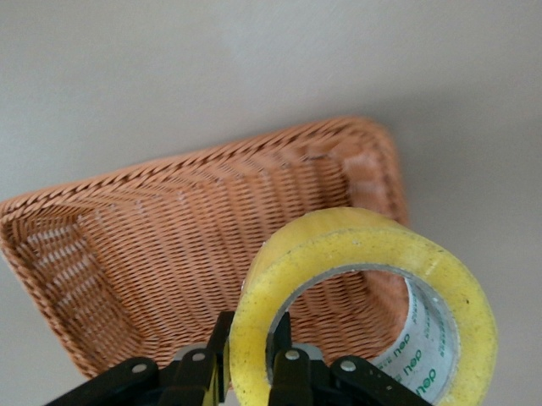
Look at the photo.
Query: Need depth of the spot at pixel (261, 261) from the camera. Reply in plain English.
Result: From the lens, the spot at pixel (261, 261) is about 14.4 cm away.
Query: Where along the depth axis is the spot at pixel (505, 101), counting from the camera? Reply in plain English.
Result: From the viewpoint of this photo, the spot at pixel (505, 101) is 26.1 cm away.
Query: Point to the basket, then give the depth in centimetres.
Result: (127, 254), 34.6 cm
